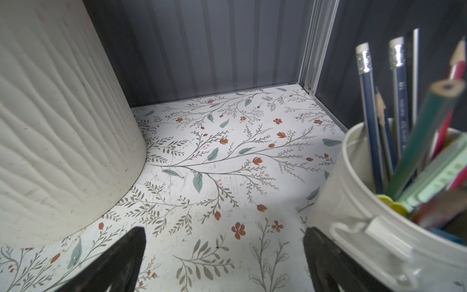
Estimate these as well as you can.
the white pencil cup at (412, 260) separation from fingertips (centimetres) = 10.0
